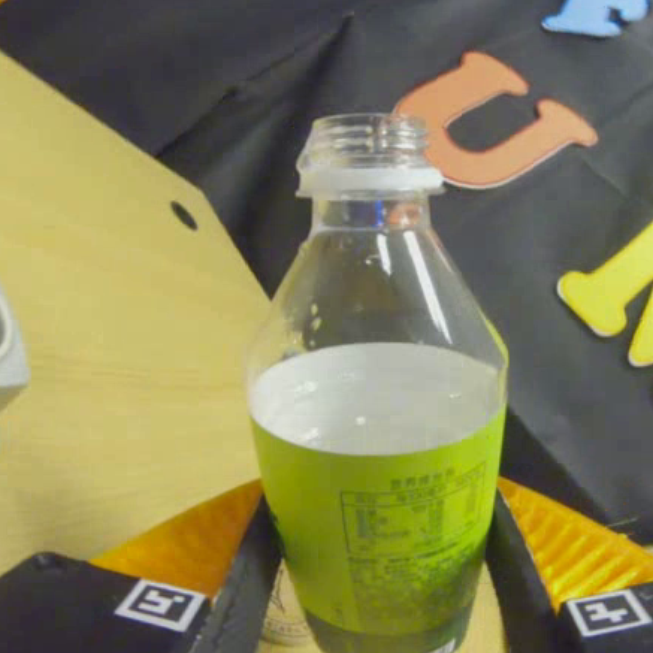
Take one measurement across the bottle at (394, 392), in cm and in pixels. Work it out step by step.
True size: about 5.4 cm
Endpoints: (248, 392), (504, 392)
Apparent size = 504 - 248 = 256 px
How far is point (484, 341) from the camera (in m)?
0.100
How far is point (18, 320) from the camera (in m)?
0.258
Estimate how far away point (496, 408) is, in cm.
9.8
